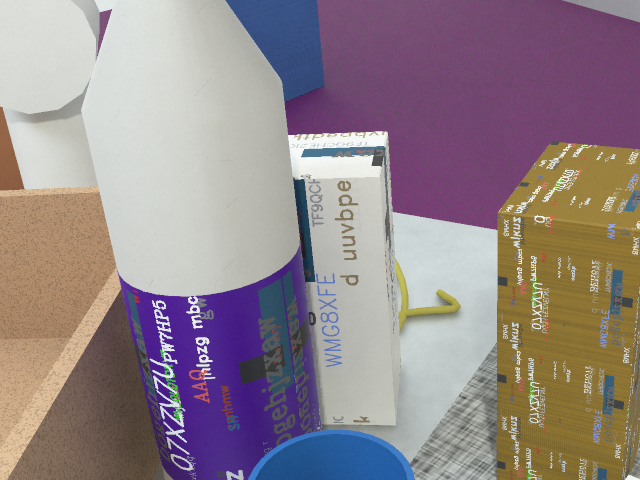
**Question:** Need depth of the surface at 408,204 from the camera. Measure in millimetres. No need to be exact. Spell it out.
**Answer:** Two thousand four hundred eighty-two millimetres.

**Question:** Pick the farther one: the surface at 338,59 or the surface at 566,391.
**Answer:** The surface at 338,59.

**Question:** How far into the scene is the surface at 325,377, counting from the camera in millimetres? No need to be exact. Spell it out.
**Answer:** Five hundred eleven millimetres.

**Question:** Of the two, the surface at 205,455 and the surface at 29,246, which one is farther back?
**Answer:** The surface at 29,246.

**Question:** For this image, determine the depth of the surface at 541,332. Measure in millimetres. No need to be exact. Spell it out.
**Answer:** Four hundred fourteen millimetres.

